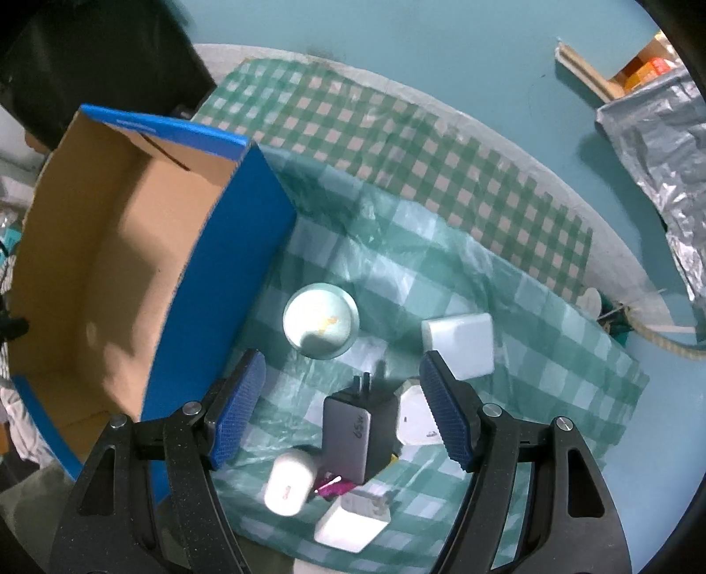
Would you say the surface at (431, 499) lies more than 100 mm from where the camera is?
yes
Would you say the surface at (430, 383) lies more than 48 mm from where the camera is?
yes
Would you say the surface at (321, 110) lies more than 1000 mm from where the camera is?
no
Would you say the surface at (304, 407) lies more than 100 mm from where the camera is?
yes
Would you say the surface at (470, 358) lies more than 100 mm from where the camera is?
yes
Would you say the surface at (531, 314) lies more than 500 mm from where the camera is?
no
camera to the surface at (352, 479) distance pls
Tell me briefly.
Seen from the camera, the surface at (352, 479) lies at a depth of 155 mm.
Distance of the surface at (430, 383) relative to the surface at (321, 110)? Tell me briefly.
As the crow flies, the surface at (321, 110) to the surface at (430, 383) is 679 mm.
